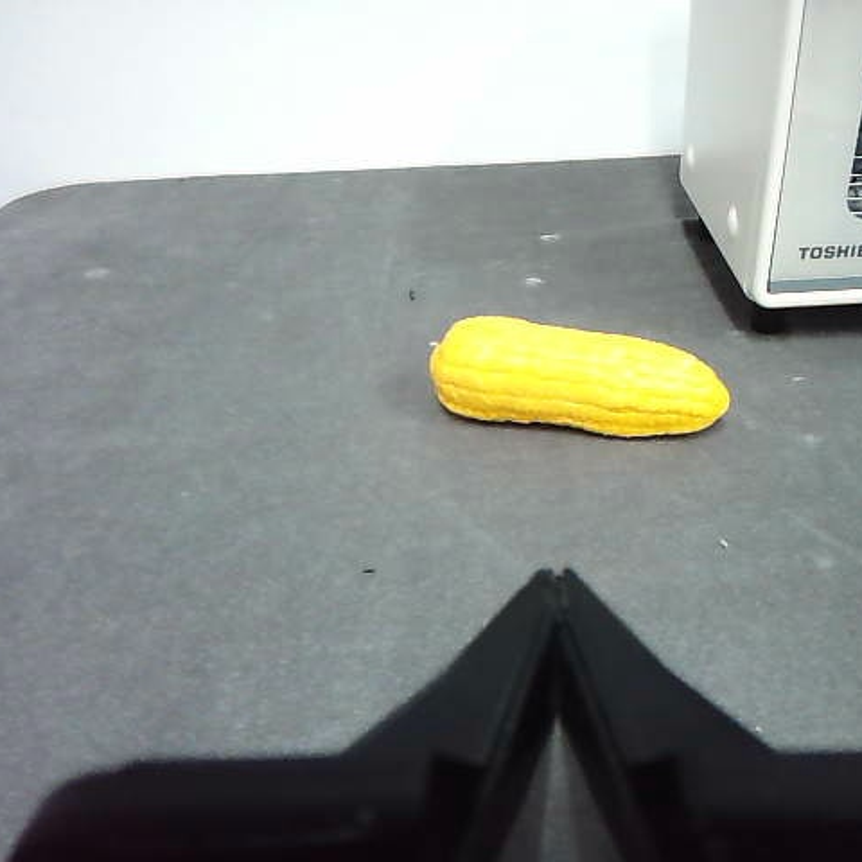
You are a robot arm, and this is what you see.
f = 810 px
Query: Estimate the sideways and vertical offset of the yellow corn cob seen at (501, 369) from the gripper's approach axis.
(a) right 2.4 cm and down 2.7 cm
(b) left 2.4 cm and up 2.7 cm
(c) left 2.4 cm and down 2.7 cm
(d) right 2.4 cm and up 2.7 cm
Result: c
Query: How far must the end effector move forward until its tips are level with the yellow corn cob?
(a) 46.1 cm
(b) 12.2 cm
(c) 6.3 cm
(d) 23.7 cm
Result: d
